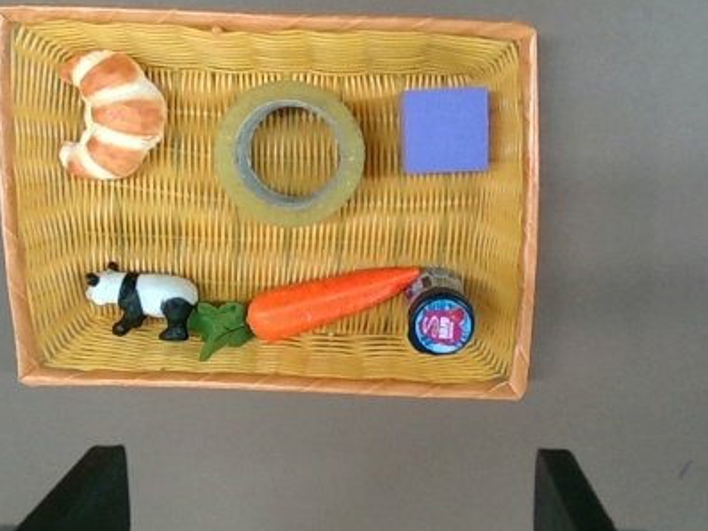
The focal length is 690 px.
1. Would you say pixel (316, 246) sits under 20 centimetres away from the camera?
No.
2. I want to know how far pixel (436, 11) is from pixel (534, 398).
33.8 centimetres.
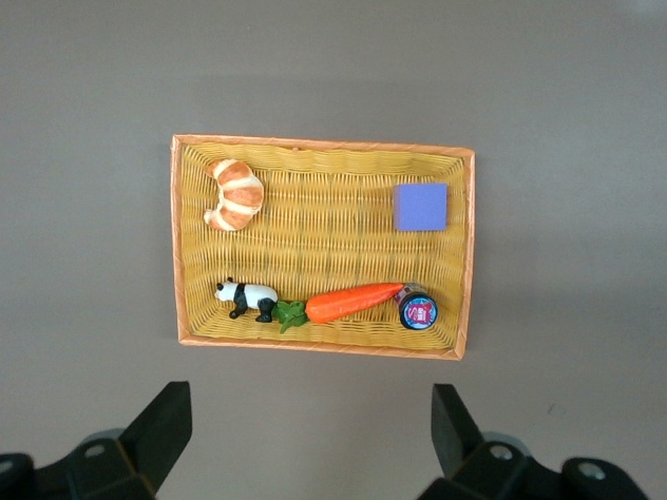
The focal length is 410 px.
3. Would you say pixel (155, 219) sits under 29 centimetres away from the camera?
No.
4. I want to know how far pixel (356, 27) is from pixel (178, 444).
57.9 centimetres.
